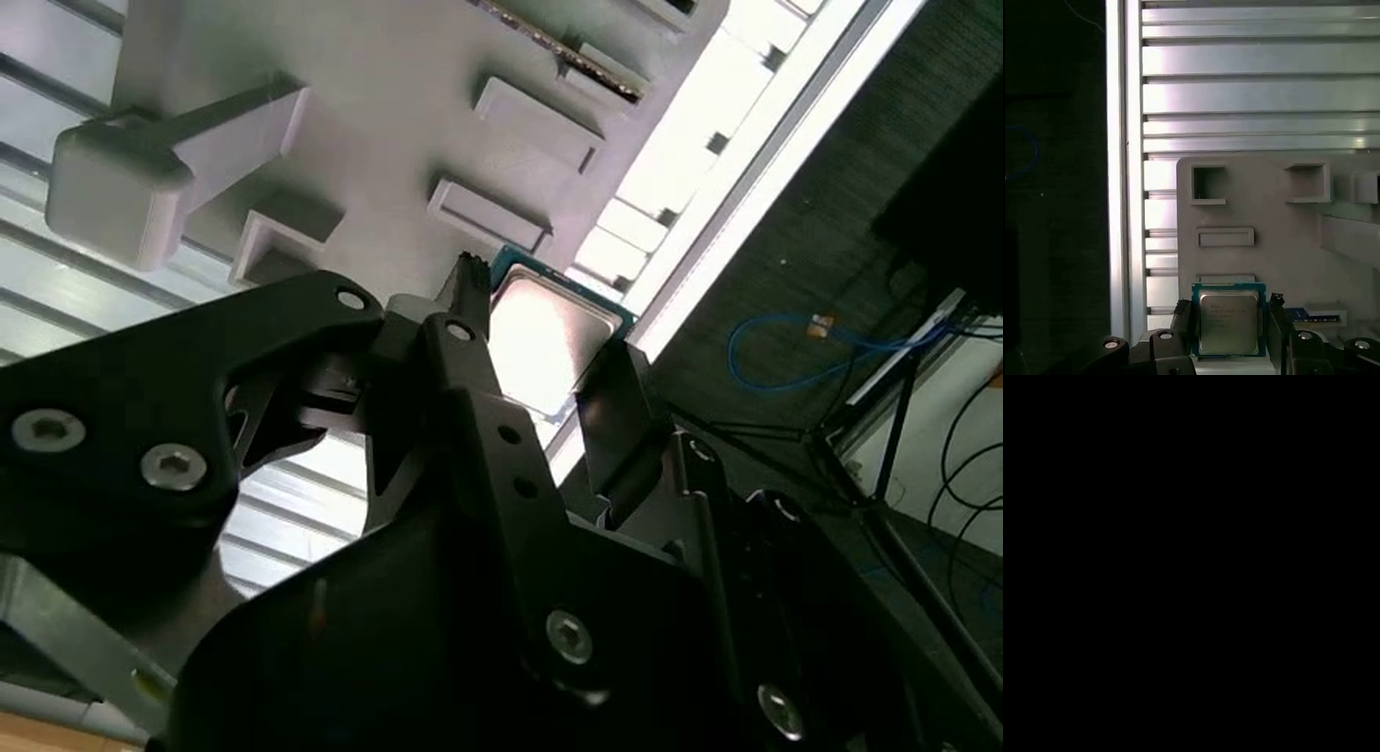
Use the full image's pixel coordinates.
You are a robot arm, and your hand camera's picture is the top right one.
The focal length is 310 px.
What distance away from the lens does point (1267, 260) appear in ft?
1.01

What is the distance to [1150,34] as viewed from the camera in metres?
0.33

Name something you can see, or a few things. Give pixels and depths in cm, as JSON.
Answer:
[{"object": "grey tray", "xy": [1289, 243], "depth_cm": 30.7}, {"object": "slatted table", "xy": [1297, 102], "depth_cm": 31.7}, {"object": "cpu", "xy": [1228, 323], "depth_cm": 14.9}]

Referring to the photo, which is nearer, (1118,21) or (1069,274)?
(1118,21)

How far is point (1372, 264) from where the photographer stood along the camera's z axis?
0.639 feet

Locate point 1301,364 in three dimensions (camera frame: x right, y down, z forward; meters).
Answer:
(0.033, 0.054, 0.091)

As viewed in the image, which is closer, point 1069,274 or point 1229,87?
point 1229,87

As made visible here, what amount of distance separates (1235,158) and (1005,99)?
112.0cm

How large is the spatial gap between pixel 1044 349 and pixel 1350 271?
126.4cm

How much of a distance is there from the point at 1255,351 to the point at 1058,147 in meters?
1.22

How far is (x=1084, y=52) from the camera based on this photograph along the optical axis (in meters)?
1.21

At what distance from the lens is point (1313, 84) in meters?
0.32

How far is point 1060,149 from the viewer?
47.81 inches

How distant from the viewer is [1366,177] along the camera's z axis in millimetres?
278

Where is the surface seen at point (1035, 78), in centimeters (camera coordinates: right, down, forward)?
(-60.3, -42.1, 122.6)

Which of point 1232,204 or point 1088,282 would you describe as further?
point 1088,282

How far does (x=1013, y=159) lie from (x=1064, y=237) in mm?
361

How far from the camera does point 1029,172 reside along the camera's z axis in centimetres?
122.2
